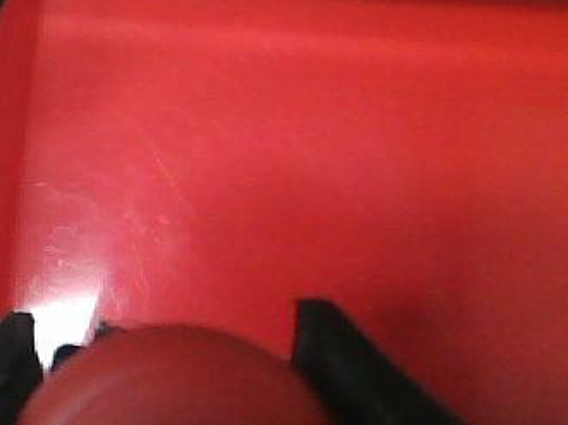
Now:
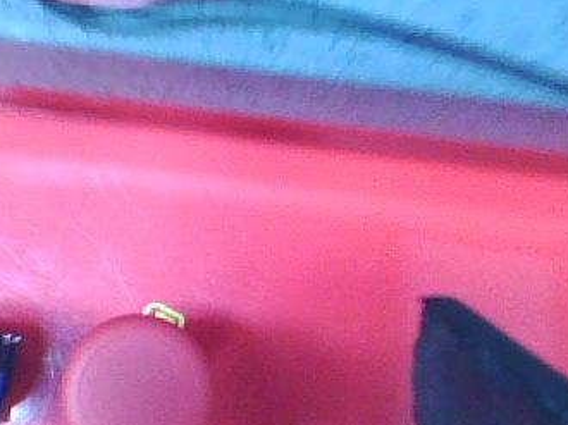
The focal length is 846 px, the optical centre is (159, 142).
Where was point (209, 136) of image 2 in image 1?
out of view
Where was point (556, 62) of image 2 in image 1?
out of view
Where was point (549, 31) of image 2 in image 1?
out of view
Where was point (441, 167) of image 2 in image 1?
out of view
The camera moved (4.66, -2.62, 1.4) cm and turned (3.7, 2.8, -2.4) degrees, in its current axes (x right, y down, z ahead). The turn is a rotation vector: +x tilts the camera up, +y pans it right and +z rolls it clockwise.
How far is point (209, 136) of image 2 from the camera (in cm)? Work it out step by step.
Same point in image 1: out of view, so can't triangulate
Depth by eye ~ 29.3 cm
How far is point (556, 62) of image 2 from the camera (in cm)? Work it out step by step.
Same point in image 1: out of view, so can't triangulate
Depth by eye ~ 20.9 cm
